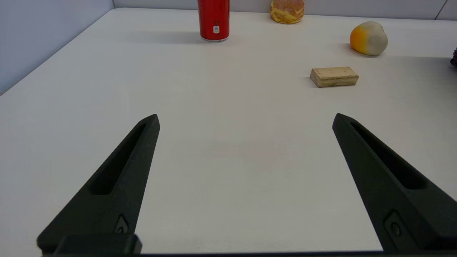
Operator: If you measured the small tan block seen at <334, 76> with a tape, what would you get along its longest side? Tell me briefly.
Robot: 68 mm or so.
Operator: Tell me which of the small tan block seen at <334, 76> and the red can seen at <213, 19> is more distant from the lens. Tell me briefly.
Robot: My answer is the red can.
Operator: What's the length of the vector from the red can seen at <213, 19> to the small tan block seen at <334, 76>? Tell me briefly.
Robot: The distance is about 232 mm.
